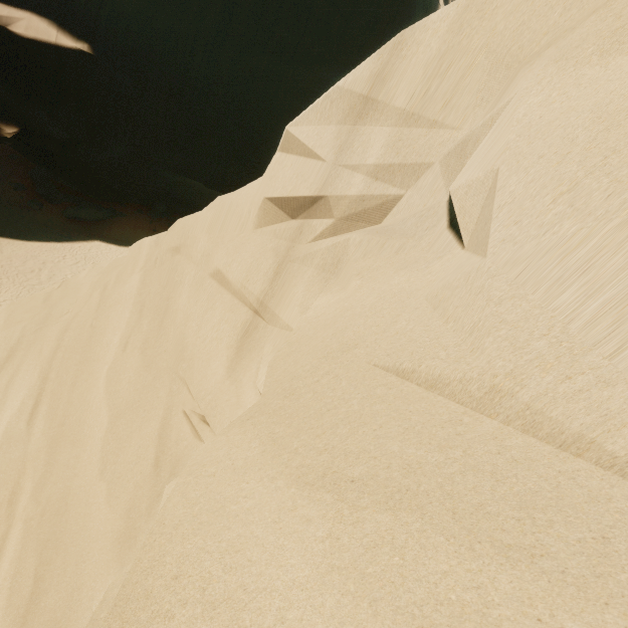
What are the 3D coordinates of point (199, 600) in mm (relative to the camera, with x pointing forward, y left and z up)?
(1250, 449, -1123)

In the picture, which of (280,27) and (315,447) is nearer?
(315,447)

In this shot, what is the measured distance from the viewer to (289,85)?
3139 cm

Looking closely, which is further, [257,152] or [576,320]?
[257,152]

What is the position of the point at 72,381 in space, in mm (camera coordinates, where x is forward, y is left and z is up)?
(7657, 5770, -1614)

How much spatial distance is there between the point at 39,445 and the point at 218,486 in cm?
800

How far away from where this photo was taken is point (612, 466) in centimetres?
108

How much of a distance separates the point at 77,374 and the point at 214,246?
4.92m

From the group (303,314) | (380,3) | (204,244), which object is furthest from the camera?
(380,3)

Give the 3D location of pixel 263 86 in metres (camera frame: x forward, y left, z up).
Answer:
(29.64, 4.60, 20.81)

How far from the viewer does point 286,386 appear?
2.47m

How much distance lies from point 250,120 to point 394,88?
3209cm

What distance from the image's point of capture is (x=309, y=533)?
4.22 feet

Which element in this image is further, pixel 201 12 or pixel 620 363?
pixel 201 12

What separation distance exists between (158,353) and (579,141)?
727cm

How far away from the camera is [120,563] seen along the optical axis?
16.1ft

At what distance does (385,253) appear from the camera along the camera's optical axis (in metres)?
3.20

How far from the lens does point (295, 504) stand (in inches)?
56.8

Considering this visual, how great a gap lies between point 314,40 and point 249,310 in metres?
32.9

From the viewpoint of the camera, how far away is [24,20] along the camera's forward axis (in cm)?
2134

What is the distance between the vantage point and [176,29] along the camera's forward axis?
24224mm

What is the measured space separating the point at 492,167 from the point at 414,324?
1.14m

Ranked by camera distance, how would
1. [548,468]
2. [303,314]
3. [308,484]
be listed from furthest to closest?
[303,314] → [308,484] → [548,468]
